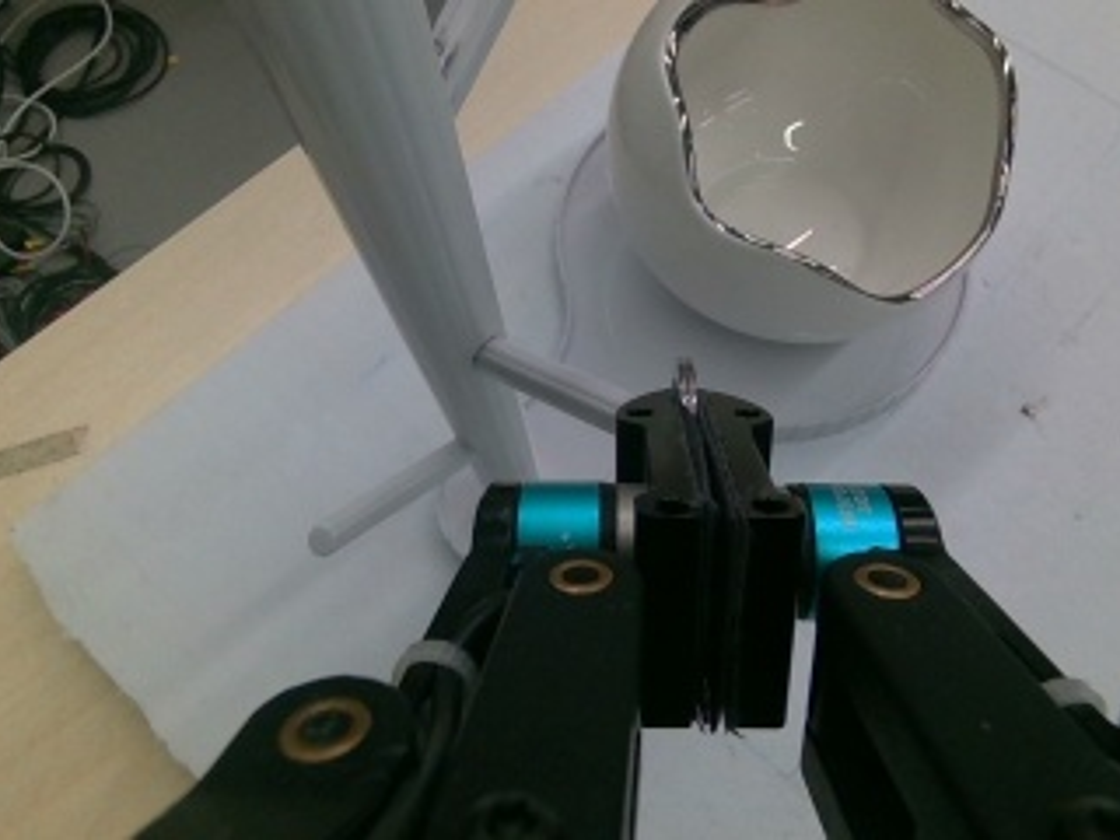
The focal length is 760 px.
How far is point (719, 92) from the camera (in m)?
0.273
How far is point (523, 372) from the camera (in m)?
0.141
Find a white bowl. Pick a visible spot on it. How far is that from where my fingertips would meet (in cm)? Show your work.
Where the fingertips would meet: at (681, 463), depth ≈ 11.2 cm
White bowl: at (810, 120), depth ≈ 29.0 cm
Ahead = object depth − fingertip depth = 29.0 − 11.2 = 17.8 cm
Right of the fingertips ≈ 6.6 cm
Down from the fingertips ≈ -12.1 cm
Straight-line distance = √(ahead² + right² + down²) = √(17.8² + 6.6² + (-12.1)²) = 22.5 cm
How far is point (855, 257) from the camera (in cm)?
30.1
